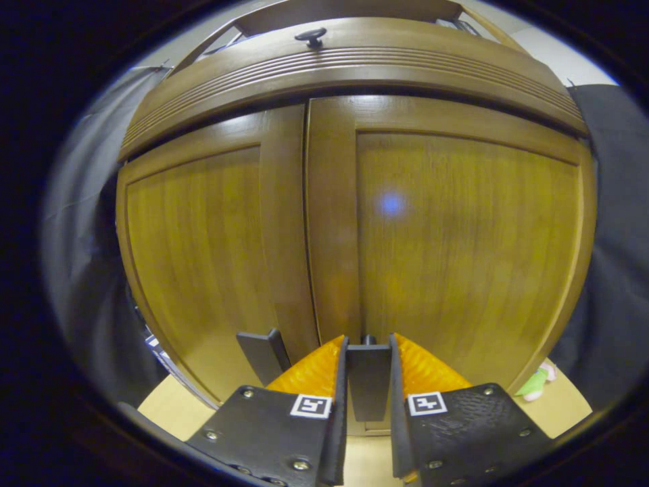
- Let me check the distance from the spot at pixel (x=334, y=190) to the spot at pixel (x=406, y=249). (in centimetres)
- 6.7 cm.
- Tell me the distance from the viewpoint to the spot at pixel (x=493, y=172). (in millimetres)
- 112 mm.
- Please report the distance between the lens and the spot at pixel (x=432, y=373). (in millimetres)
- 76 mm.
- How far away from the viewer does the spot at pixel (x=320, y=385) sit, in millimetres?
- 80 mm.
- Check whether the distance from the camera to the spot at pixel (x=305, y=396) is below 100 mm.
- Yes.
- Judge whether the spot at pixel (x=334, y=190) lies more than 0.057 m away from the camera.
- Yes.
